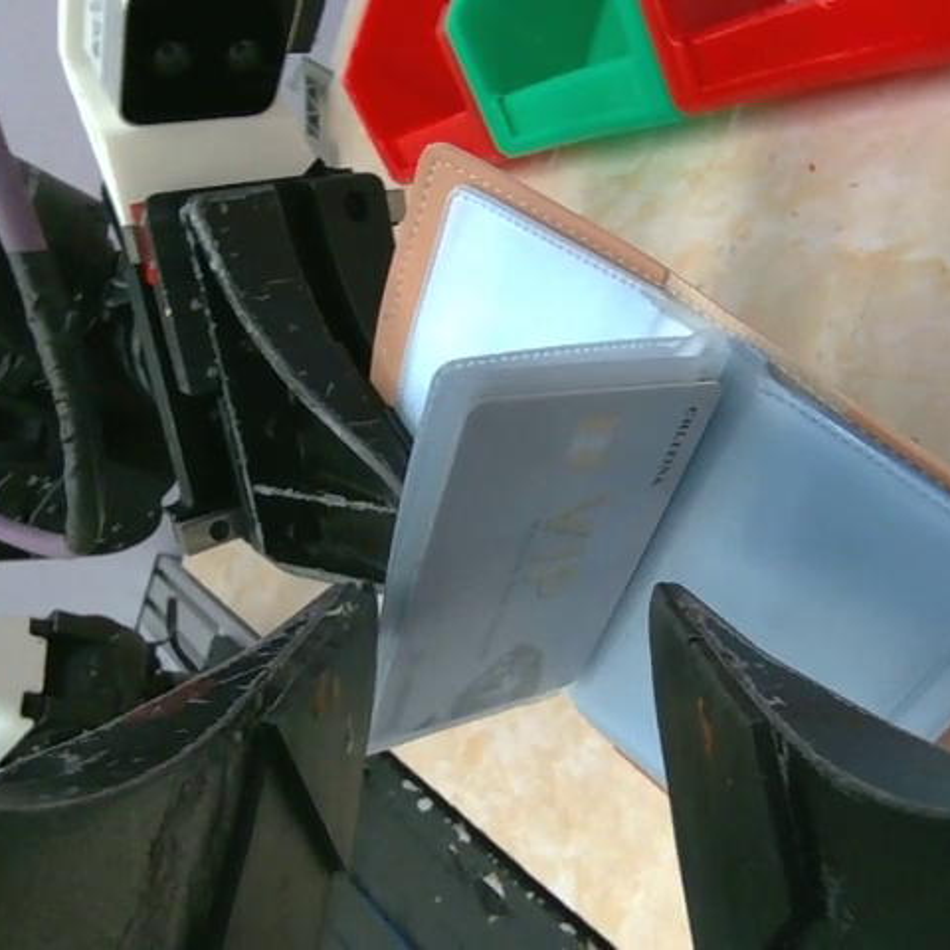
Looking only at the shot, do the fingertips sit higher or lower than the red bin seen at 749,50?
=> lower
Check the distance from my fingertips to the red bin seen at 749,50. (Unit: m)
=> 0.244 m
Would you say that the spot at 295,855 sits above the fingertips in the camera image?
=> no
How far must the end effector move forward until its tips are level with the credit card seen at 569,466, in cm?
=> 1.6 cm
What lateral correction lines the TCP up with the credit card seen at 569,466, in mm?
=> right by 10 mm
